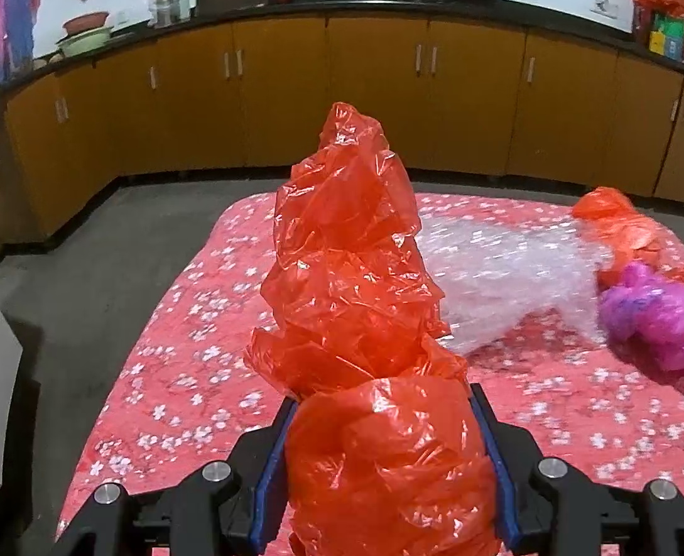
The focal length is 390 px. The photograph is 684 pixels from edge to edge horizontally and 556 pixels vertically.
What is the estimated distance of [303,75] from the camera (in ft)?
4.452

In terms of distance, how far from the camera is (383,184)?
11.7 cm

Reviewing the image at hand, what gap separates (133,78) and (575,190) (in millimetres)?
2073

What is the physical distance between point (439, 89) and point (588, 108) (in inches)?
24.60

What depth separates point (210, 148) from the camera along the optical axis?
158.2 cm

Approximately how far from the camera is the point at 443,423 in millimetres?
81

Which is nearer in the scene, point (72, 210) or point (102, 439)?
point (102, 439)

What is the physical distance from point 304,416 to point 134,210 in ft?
5.859

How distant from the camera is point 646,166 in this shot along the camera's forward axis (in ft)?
4.295

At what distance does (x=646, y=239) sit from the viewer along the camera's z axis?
0.238 meters

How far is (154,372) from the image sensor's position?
0.237m

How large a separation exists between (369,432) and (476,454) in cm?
2.6

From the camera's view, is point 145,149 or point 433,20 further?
point 145,149

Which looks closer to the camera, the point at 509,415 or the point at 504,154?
the point at 509,415

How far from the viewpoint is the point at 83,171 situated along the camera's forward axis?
1.449 m

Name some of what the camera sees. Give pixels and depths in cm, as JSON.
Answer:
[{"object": "red bag", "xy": [350, 292], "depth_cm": 10.6}]

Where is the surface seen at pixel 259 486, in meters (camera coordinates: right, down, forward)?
(-0.019, 0.043, 0.072)

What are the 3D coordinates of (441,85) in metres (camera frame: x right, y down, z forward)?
(0.357, -0.739, 1.314)
